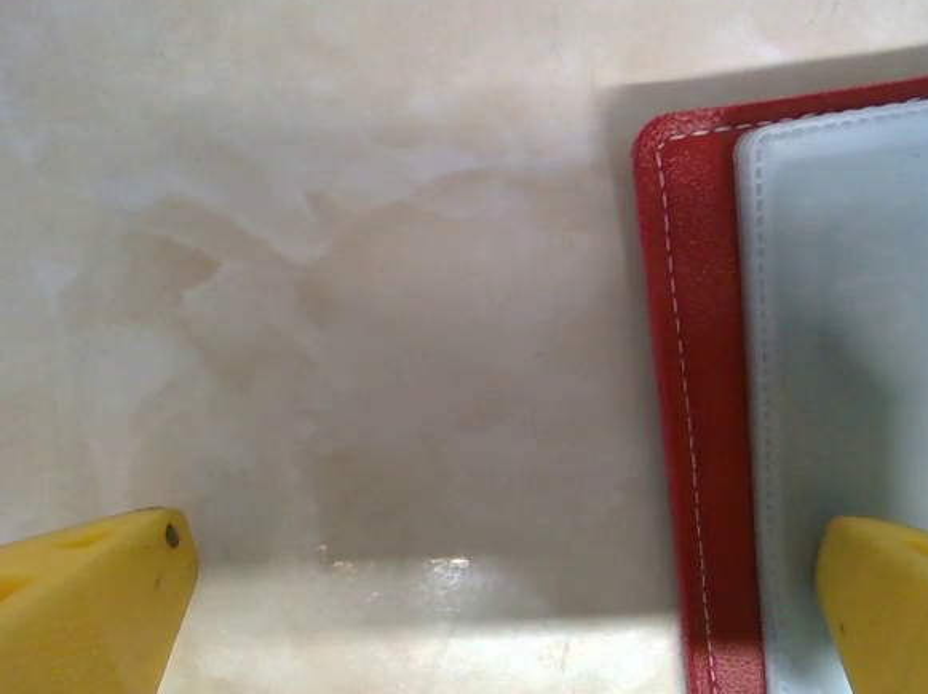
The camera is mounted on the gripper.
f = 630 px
### How far must you still advance to be level with the red card holder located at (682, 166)? No need to be exact.
About 2 cm

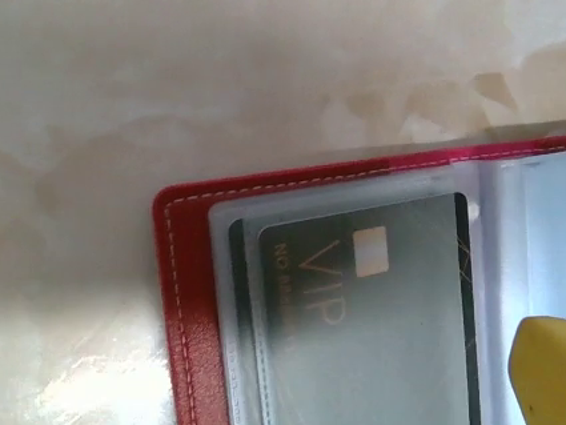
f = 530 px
### How far must you still advance to be level with the red leather? No need to be exact.
About 3 cm

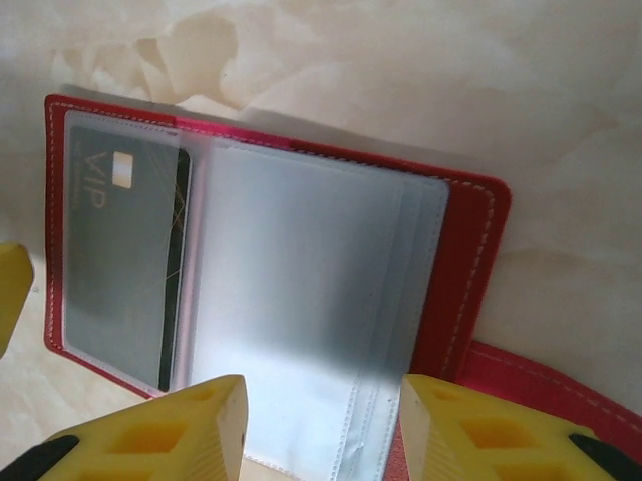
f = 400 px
### How far must you still advance to be level with the thin black rectangular credit card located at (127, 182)? No need to be exact.
About 6 cm

